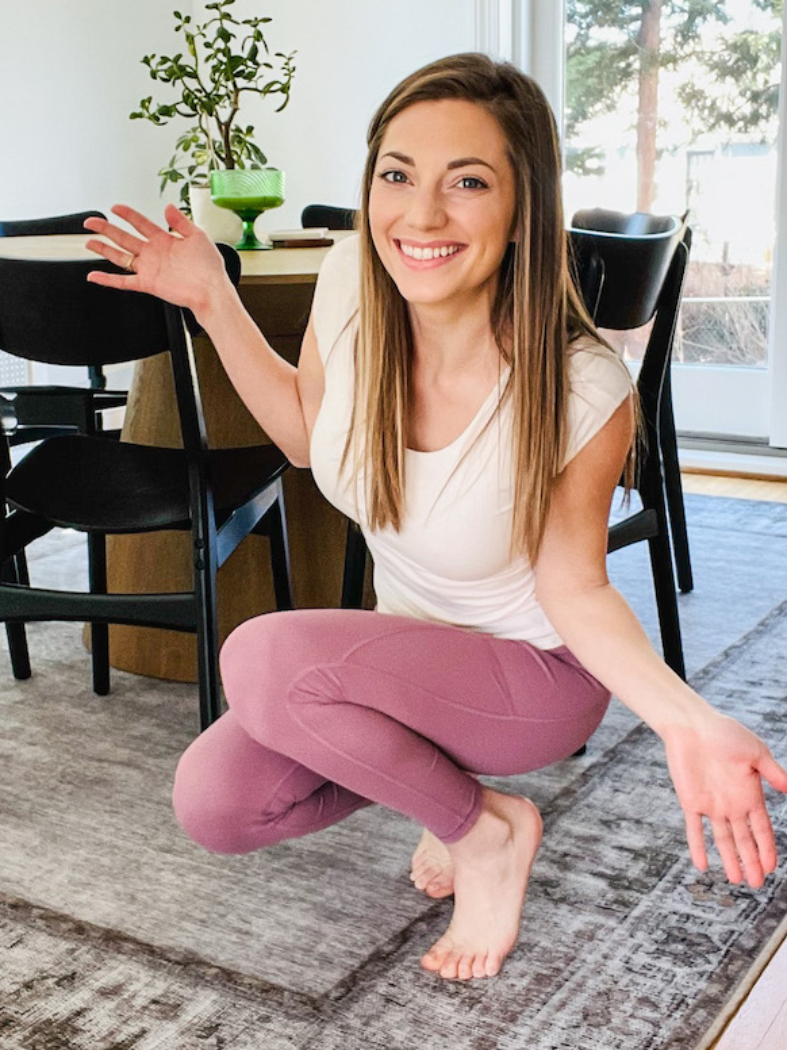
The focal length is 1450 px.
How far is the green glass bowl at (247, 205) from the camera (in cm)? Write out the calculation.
Opposite edges: (246, 169), (246, 249)
True size ≈ 15.7 cm
Size in the image = 249 − 169 = 80 px
Depth = focal length × true size ÷ size in the image = 1450 × 15.7 ÷ 80 = 284.6 cm
